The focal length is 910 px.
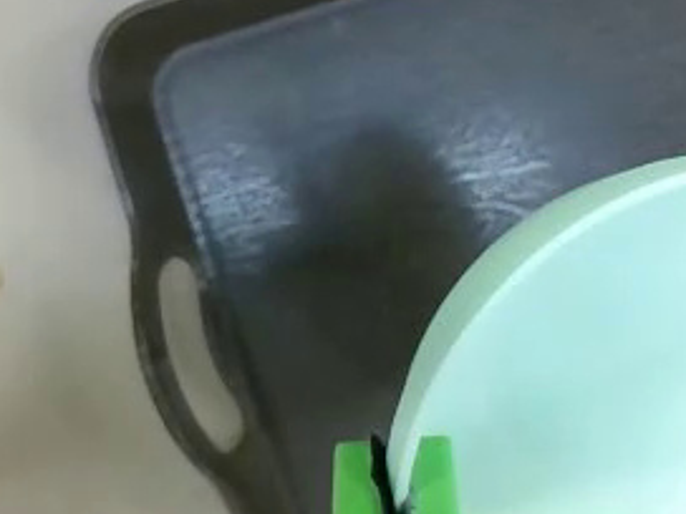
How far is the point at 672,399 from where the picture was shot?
0.17 m

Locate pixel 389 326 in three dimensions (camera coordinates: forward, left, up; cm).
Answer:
(40.2, -2.1, -3.1)

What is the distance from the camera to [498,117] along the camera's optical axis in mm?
401

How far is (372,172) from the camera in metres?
0.39

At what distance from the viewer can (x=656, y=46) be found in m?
0.41

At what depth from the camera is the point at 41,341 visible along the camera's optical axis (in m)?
0.38

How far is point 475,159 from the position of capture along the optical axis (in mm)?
400

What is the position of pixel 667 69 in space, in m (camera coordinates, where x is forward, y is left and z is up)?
(0.414, -0.156, 0.088)

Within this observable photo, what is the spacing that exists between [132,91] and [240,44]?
0.05 metres

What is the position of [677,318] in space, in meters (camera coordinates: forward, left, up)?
(0.165, -0.063, -0.013)

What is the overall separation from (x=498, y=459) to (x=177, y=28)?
0.841 feet

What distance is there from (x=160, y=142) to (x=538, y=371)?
24.7cm

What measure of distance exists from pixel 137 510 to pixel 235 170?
16.0cm

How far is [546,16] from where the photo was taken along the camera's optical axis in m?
0.40

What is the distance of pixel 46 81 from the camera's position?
0.36 meters

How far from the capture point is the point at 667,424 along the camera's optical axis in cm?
17.5

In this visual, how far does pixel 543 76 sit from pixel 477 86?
0.03 metres

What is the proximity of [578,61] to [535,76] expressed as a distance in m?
0.02
